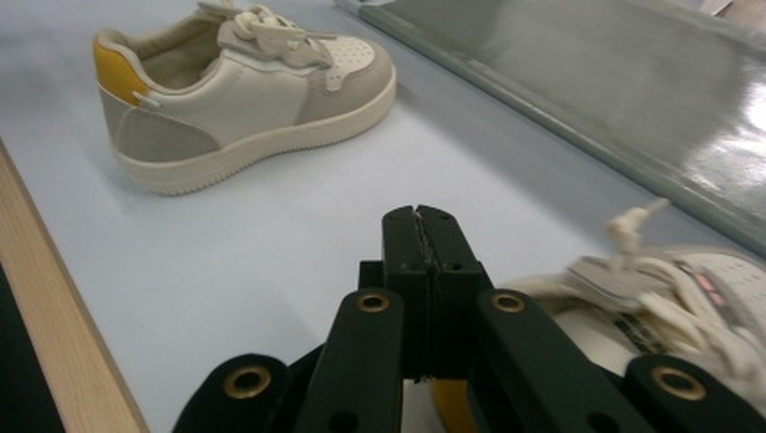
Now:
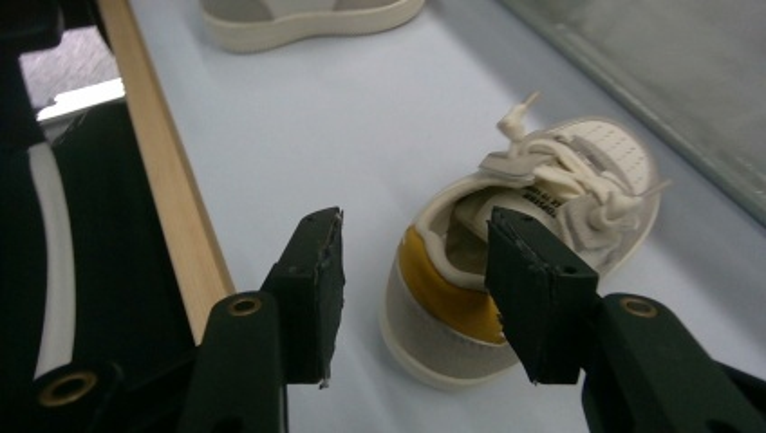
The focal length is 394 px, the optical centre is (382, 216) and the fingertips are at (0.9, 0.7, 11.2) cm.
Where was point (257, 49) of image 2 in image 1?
[200, 186]
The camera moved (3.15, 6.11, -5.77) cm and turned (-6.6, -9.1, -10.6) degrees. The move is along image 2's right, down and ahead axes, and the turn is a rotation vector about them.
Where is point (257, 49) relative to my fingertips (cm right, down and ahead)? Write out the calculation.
Match in image 1: (200, 186)
Lens distortion: small
Corrected for the turn = (200, 186) rotated by (6.6, 9.1, 10.6) degrees = (281, 117)
Disparity in y = 117 − 49 = 68 px
Pixels from centre = 117 − 216 = -99 px
Depth = (focal length × move down − pixels from centre × move ahead) ÷ disparity = (394 × 6.11 − (-99) × (-5.77)) ÷ 68 = (2407.34 − 571.23) ÷ 68 = 1836.11 ÷ 68 = 27.0 cm
Right of the camera = (x − centre x) × depth ÷ focal length = (257 − 382) × 27.0 ÷ 394 = -8.6 cm
Down from the camera = (y − centre y) × depth ÷ focal length = (49 − 216) × 27.0 ÷ 394 = -11.4 cm
Offset = (right, down, depth) − fingertips = (-8.6, -11.4, 27.0) − (0.9, 0.7, 11.2) = (-9.5, -12.1, 15.8) cm
Is that point where the fingertips would close? no
